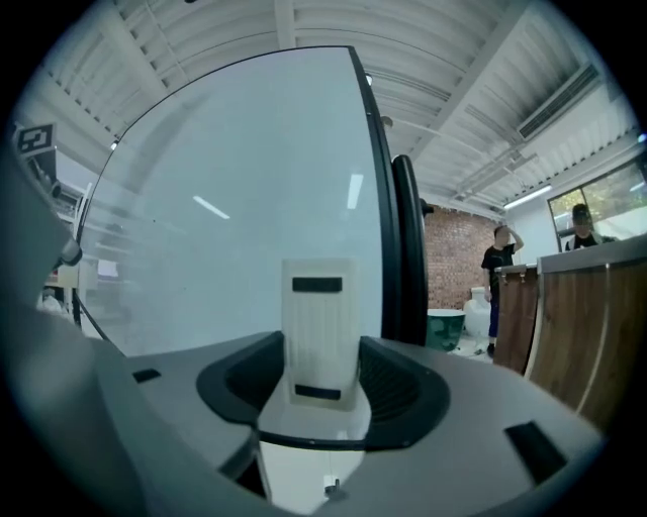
Q: Which is the more distant of point (383, 273) and the eraser near (321, 328)?
(A) point (383, 273) (B) the eraser near (321, 328)
A: (A) point (383, 273)
Q: Of point (382, 179) and point (305, 337), is the latter farther from the camera?
(A) No (B) Yes
A: (A) No
Q: What's the spatial distance between the eraser near (321, 328) and the whiteboard near (222, 222)?
(A) 25 inches (B) 6 inches (C) 12 inches
A: (B) 6 inches
Q: farther from camera: point (397, 211) than point (267, 156)?
(A) No (B) Yes
A: (A) No
Q: How far away does the whiteboard near (222, 222) sit from the point where this was shot?
(A) 6 inches (B) 1 inch (C) 3 inches (D) 2 inches
A: (A) 6 inches
Q: I'd like to know the distance between point (382, 179) and point (325, 278).
(A) 1 inch (B) 2 inches (C) 5 inches (D) 10 inches
A: (C) 5 inches
Q: From the camera, how far is point (325, 278)?
(A) 4 inches (B) 2 inches
A: (A) 4 inches
Q: Not the pixel distance, the real one: how far is point (383, 273) from point (343, 171)?
(A) 4 inches (B) 1 inch (C) 2 inches (D) 8 inches
A: (A) 4 inches
